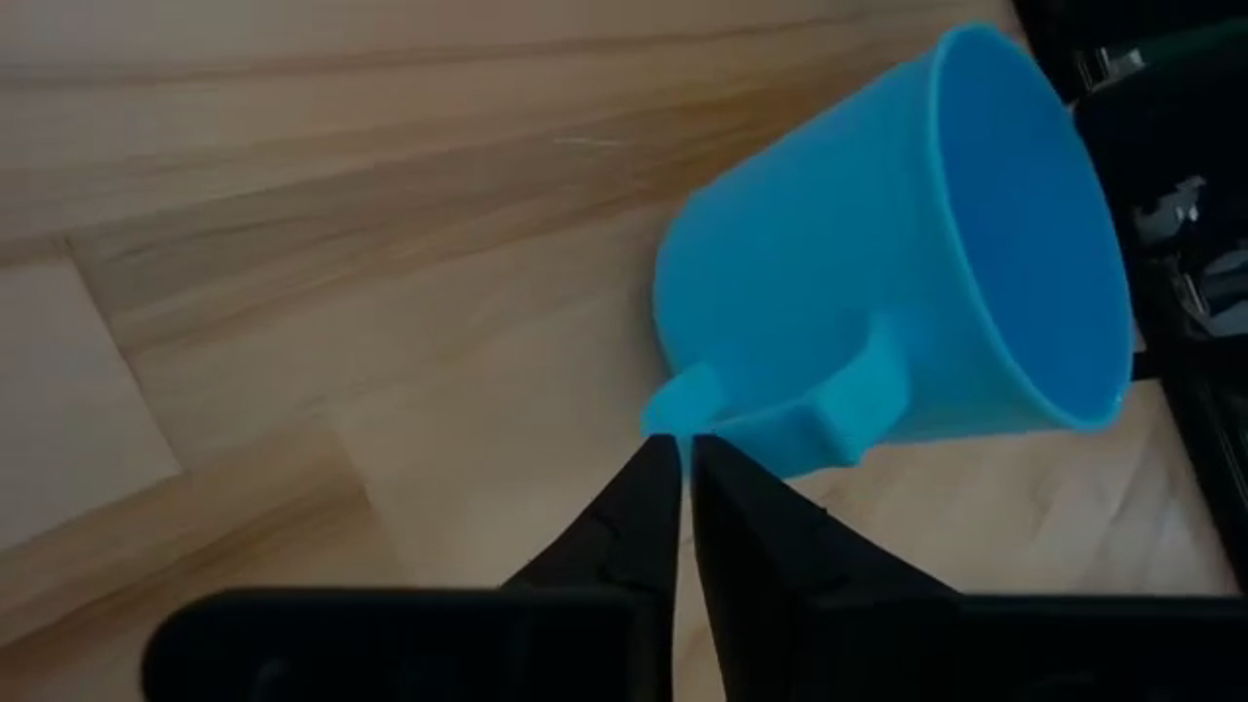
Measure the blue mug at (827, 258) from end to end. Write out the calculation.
Physical span ≈ 11.6 cm
Edges: (654, 285), (1108, 216)
Span in pixels = √((1108 - 654)² + (285 - 216)²) = 459 px
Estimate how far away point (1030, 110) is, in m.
0.151
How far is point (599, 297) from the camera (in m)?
0.178
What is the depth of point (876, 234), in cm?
11.7
